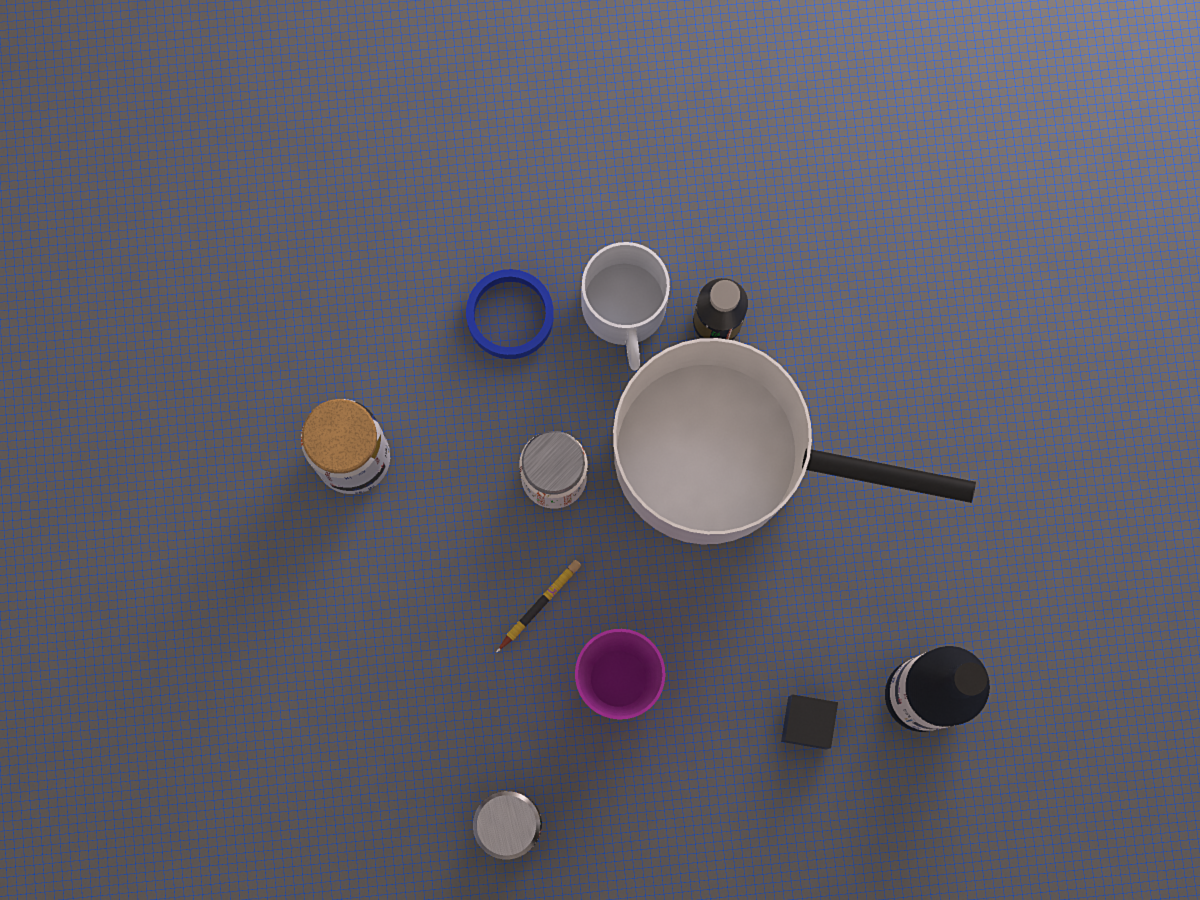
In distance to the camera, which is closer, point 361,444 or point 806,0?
point 361,444

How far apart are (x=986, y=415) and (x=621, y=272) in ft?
1.36

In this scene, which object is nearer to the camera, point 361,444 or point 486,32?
point 361,444

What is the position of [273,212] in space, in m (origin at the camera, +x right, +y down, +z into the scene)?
(-0.349, -0.254, 2.456)

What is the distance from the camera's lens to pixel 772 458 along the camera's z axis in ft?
7.93

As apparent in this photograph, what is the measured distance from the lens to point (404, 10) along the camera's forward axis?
2492 mm

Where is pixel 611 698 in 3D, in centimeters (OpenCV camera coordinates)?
(1.2, 25.7, 237.6)

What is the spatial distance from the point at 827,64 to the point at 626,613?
0.64m

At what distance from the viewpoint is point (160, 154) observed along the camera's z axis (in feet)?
8.09

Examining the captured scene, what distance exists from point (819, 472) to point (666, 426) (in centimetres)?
19.3

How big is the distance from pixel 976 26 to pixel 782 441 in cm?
50.7

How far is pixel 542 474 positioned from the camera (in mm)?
2308

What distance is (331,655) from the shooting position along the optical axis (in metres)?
2.38

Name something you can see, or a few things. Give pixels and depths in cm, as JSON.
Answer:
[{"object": "pen", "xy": [540, 603], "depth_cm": 238.5}, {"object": "bottle", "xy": [720, 309], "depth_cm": 232.0}]

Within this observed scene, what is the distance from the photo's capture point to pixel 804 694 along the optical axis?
7.819ft

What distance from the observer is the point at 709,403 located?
242.5 centimetres

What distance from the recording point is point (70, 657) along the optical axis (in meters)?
2.38
